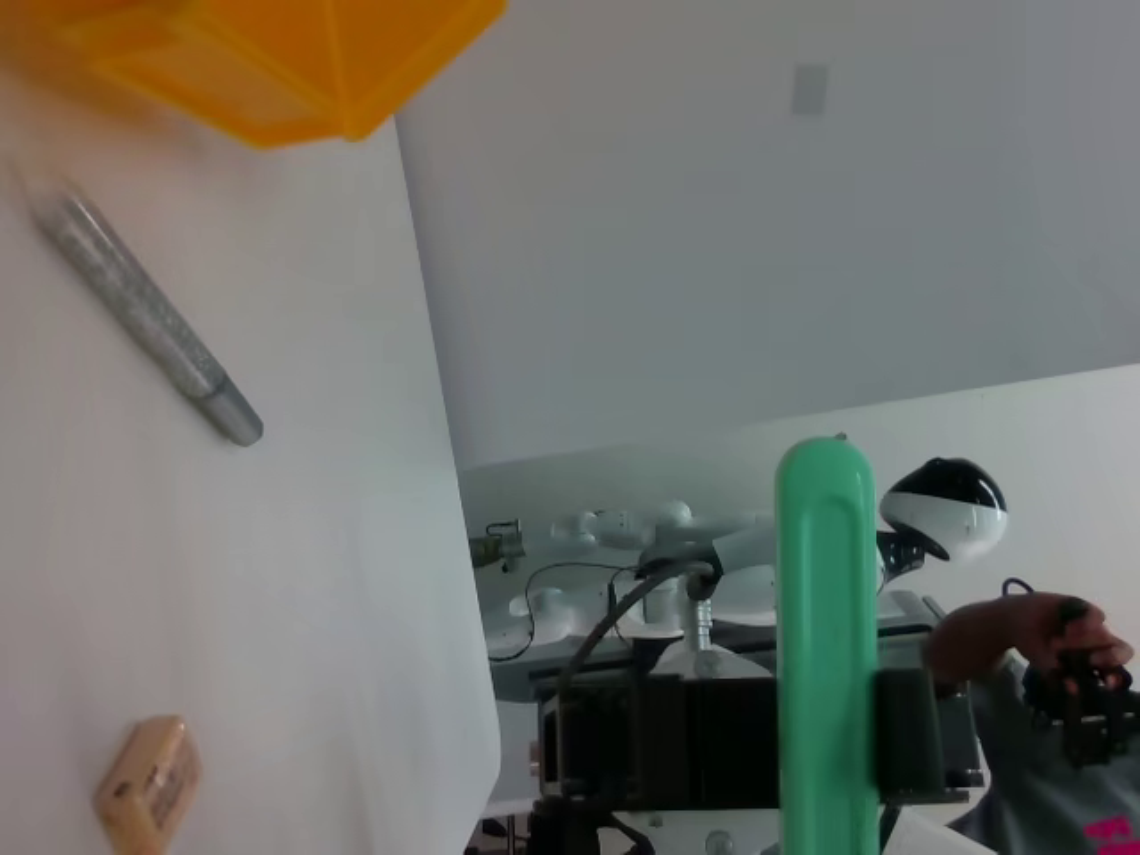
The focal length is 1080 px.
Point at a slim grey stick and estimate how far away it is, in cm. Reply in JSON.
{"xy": [152, 321], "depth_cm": 32.5}
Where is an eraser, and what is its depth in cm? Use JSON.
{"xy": [148, 781], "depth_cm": 27.9}
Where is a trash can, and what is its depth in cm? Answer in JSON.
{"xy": [269, 61], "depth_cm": 30.5}
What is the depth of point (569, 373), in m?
0.720
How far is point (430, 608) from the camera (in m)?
0.597
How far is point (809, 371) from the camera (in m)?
0.704
